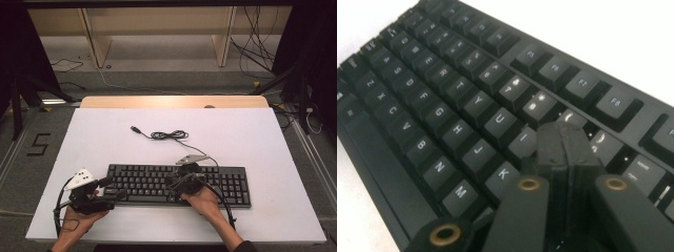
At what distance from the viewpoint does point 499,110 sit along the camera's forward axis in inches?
5.20

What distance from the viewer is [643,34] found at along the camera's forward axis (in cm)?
15.4

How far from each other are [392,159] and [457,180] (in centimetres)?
4.5

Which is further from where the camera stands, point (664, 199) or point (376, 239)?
point (376, 239)

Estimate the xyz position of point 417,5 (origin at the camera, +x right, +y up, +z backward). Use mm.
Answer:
(-73, 102, -223)

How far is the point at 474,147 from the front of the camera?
0.417 feet

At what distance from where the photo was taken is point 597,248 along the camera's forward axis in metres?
0.068

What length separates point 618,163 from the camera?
100 millimetres

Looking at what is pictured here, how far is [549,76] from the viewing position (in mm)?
132

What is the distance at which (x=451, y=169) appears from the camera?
0.126 meters

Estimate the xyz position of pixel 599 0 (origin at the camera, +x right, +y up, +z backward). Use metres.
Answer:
(0.070, 0.094, -0.183)

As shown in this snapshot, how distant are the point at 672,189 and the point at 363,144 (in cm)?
16.1

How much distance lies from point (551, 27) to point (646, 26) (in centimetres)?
6.5

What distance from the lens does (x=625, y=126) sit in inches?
4.27

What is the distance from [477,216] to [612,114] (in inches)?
2.89

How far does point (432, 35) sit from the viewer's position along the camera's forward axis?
0.617 feet

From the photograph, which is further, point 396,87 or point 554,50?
point 396,87

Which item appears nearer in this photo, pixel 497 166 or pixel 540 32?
pixel 497 166

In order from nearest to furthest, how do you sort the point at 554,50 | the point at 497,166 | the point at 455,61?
the point at 497,166 → the point at 554,50 → the point at 455,61

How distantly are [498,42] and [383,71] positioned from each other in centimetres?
8.5

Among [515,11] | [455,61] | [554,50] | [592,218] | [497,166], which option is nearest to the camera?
[592,218]

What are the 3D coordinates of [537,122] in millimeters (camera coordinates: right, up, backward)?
(15, 2, -122)

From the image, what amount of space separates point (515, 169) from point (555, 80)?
0.050 metres
